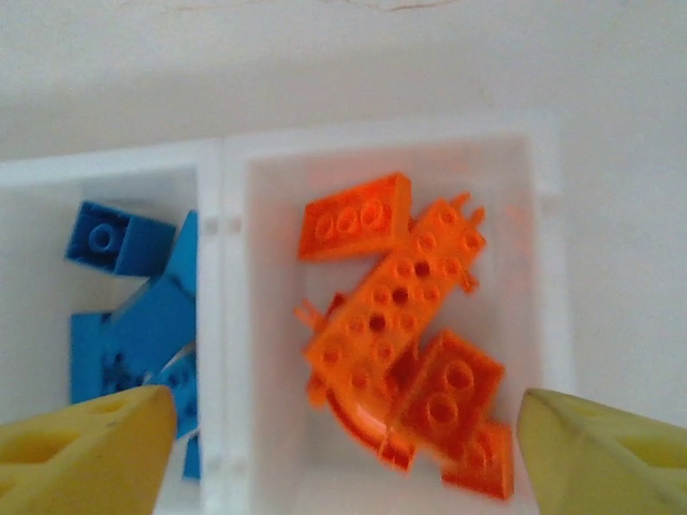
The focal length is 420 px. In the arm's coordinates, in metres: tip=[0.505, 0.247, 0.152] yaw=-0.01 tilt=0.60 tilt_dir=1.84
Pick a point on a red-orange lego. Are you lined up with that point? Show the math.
Red-orange lego: at (363, 219)
Where the gripper would land if lowered straight down: (382, 360)
Error right in the image ≈ -0.009 m
Error up in the image ≈ 0.060 m
Image right, in the arm's axes = (cos(yaw), sin(yaw)) = (cos(-0.01), sin(-0.01)) = (1.000, -0.010)
Image up, in the arm's axes = (-sin(yaw), cos(yaw)) = (0.010, 1.000)
Move = error right × image right + error up × image up = -0.009 × (1.000, -0.010) + 0.060 × (0.010, 1.000) = (-0.008, 0.060) m
New position = tip + move = (0.505, 0.247) + (-0.008, 0.060) = (0.497, 0.307) m
Distance to move = √((-0.008)² + 0.060²) = 0.061 m
Lined up (within 0.02 m)? 0.061 ≥ 0.02, so no
